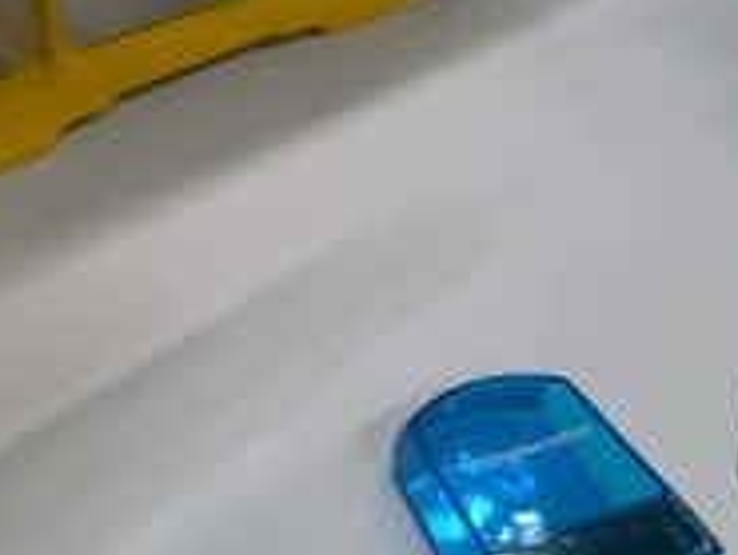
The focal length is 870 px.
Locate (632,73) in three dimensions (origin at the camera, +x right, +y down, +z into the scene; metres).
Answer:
(0.110, -0.087, 0.390)

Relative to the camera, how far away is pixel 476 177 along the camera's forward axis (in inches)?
12.37

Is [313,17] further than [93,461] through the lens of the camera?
Yes

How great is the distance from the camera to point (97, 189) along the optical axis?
0.272 metres

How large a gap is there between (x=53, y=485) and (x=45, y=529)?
0.037ft

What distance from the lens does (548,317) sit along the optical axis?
0.878 feet

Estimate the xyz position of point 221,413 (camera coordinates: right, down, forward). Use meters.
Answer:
(-0.038, 0.034, 0.218)

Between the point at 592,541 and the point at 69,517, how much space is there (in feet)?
0.372

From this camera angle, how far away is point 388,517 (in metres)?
0.206

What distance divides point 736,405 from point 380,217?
0.115 metres

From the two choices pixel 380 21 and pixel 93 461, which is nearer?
pixel 93 461

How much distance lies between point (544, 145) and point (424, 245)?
0.270ft

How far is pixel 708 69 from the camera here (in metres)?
0.405

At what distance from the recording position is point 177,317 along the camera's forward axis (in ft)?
0.784

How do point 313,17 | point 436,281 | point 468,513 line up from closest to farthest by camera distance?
1. point 468,513
2. point 436,281
3. point 313,17

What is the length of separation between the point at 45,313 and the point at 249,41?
0.155 metres

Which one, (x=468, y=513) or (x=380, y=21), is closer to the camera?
(x=468, y=513)

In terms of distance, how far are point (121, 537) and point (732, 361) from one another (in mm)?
180

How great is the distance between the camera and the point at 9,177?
0.881 ft

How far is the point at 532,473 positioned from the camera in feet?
0.660

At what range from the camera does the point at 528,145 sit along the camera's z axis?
33.4 cm

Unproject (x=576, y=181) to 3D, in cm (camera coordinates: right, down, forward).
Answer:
(7.1, -3.4, 32.2)

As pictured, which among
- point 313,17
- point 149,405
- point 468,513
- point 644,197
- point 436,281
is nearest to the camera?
point 468,513
